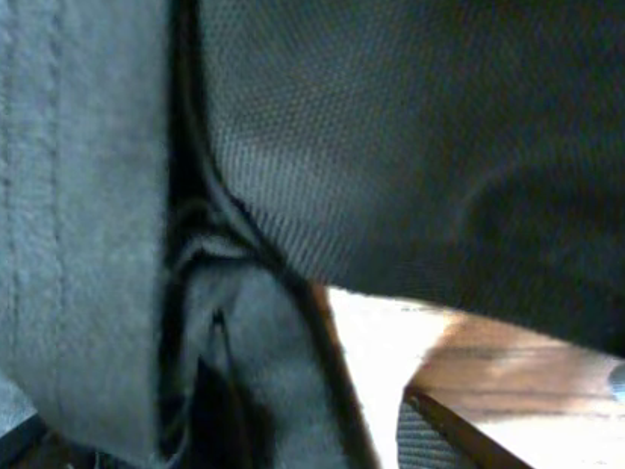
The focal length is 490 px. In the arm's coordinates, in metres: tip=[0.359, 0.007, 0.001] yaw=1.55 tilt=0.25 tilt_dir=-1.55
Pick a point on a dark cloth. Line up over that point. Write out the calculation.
Dark cloth: pixel (448, 121)
Where the gripper would land: (245, 414)
Gap right in the image ≈ 0.028 m
Gap up in the image ≈ 0.060 m
Image right, in the arm's axes = (cos(yaw), sin(yaw)) = (cos(1.55), sin(1.55)) = (0.021, 1.000)
Image up, in the arm's axes = (-sin(yaw), cos(yaw)) = (-1.000, 0.021)
Move = gap right * image right + gap up * image up = 0.028 * (0.021, 1.000) + 0.060 * (-1.000, 0.021) = (-0.059, 0.029) m
Goal = tip + move = (0.359, 0.007) + (-0.059, 0.029) = (0.300, 0.036) m
Length of the move = sqrt((-0.059)^2 + 0.029^2) = 0.066 m
Lined up before the move (within 0.02 m)? 0.066 >= 0.02, so no
